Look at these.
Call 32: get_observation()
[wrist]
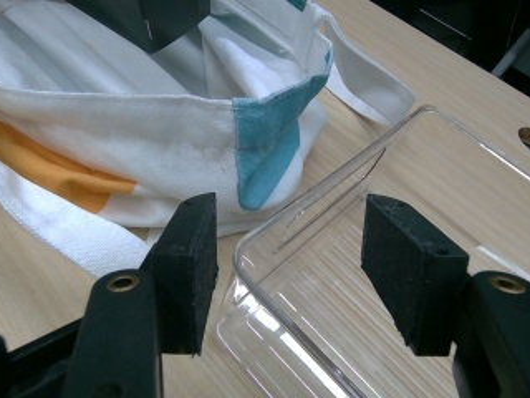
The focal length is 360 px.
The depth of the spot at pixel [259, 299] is 11.3 cm.
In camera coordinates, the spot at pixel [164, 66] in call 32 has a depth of 29.4 cm.
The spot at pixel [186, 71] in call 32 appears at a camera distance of 29.6 cm.
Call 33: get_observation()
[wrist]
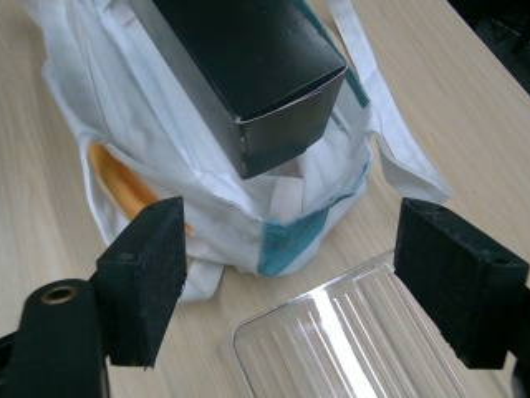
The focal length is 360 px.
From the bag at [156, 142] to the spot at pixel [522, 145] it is 38.6 cm.
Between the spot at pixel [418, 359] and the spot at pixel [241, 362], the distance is 13.5 cm.
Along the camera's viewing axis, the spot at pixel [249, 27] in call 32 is 25.1 cm out.
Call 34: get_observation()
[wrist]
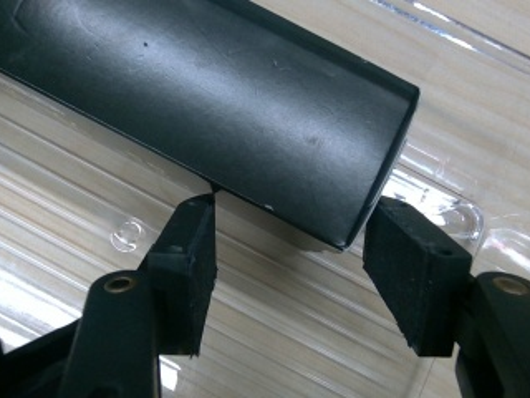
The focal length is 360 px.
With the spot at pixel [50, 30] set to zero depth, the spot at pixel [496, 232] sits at 4.6 cm.
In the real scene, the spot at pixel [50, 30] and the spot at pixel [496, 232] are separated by 18.1 cm, point to point.
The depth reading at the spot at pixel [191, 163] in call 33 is 28.7 cm.
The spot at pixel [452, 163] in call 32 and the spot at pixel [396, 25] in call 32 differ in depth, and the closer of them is the spot at pixel [452, 163] in call 32.
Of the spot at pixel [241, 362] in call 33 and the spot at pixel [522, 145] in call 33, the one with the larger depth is the spot at pixel [522, 145] in call 33.
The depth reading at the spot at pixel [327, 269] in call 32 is 21.3 cm.
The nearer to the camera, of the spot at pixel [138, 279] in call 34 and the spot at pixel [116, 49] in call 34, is the spot at pixel [138, 279] in call 34.
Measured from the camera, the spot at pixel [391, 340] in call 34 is 14.3 cm away.
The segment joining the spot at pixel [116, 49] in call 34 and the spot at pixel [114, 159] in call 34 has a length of 5.2 cm.
